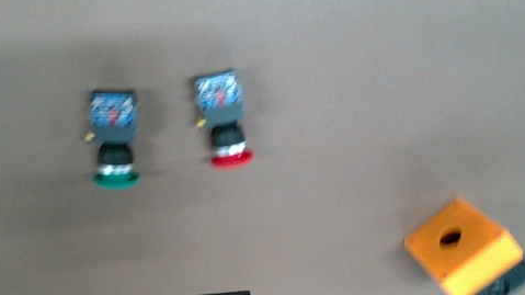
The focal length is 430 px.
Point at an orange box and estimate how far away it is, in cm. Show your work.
Position in the image: (464, 252)
Edge pixels: (436, 213), (490, 281)
Apparent size = sqrt((490 - 436)^2 + (281 - 213)^2) = 87 px
Real size: about 8.1 cm
Distance = focal length * real size / apparent size = 430 * 8.1 / 87 = 40.0 cm
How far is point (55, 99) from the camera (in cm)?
34.9
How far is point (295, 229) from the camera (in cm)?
42.4
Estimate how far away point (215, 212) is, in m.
0.41
